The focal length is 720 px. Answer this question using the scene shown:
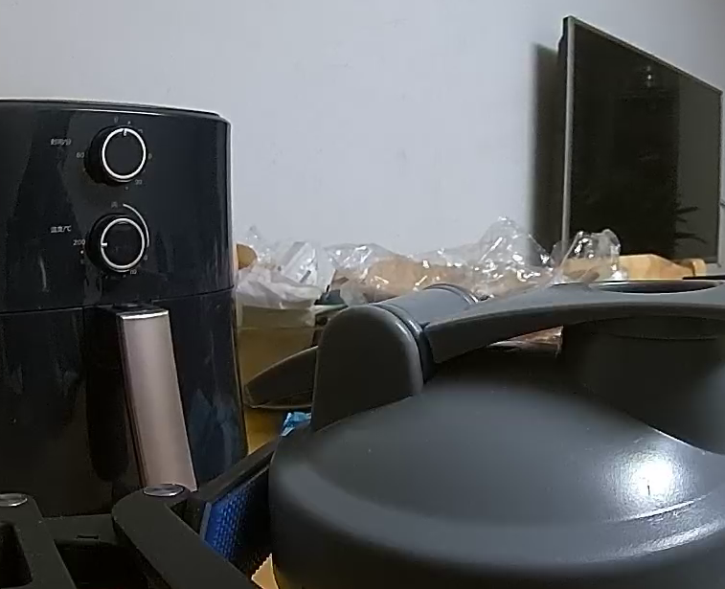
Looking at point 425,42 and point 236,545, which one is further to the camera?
point 425,42

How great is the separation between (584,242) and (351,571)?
2.280 ft

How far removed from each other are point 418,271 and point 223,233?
0.634ft

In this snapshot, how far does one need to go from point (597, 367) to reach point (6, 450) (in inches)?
17.08

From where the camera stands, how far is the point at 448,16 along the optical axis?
1.31 meters

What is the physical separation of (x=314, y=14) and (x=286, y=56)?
0.305 feet

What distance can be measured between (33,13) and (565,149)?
109.4cm

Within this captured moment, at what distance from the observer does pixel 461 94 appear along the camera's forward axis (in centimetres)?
136.4

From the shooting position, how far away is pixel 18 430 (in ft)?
1.40

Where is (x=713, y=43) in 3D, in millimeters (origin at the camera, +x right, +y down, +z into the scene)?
(1204, -900, 2184)

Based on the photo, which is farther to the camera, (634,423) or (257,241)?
(257,241)

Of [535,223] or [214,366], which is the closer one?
[214,366]

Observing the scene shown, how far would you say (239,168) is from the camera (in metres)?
1.06

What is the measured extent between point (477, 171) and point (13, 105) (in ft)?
3.68

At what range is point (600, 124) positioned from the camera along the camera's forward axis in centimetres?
155.2

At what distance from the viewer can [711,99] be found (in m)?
1.98

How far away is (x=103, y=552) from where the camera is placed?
9.2cm

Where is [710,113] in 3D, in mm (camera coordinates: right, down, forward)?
(1058, -571, 1974)

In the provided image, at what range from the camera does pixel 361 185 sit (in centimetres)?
122.5

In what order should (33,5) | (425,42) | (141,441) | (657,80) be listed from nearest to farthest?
(141,441) < (33,5) < (425,42) < (657,80)

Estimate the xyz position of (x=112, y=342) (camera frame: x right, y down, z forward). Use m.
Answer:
(-0.165, 0.031, 0.448)

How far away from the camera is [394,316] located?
10.9cm

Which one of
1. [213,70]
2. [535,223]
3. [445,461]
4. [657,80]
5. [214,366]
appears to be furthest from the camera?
[657,80]
